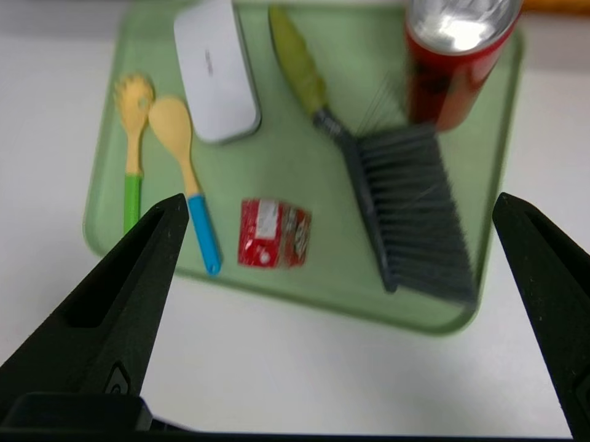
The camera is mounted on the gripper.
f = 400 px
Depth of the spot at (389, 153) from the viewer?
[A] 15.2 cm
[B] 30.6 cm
B
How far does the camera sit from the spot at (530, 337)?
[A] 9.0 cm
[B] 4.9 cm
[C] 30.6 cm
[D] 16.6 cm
C
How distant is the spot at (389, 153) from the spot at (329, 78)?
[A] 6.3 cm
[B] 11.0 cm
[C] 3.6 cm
B
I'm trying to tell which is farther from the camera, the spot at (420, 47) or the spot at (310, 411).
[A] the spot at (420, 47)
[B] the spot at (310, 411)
B
